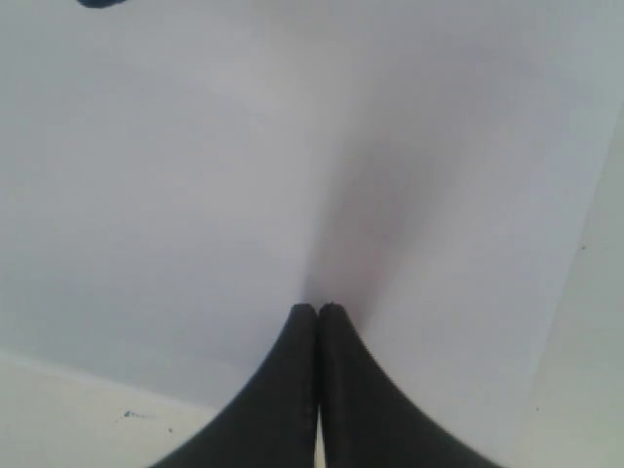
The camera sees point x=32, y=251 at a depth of 12.7 centimeters.
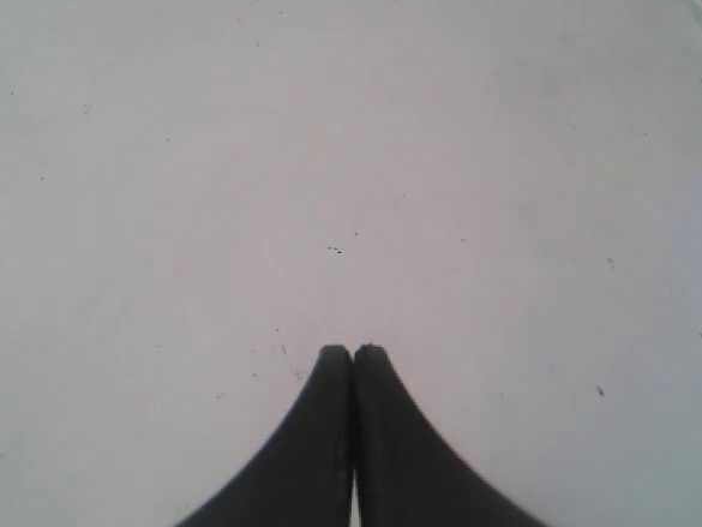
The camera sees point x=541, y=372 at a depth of 26.3 centimeters.
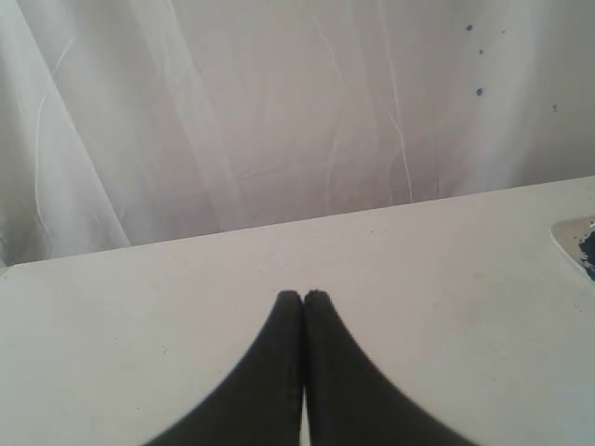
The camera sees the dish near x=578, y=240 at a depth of 55.7 centimeters.
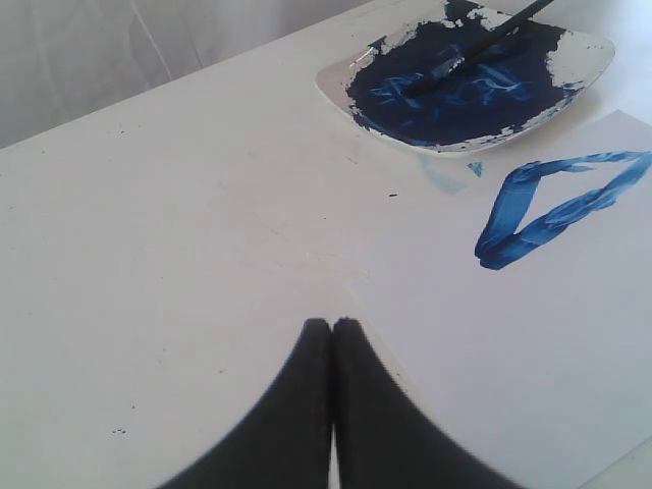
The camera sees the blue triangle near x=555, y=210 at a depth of 38.2 centimeters.
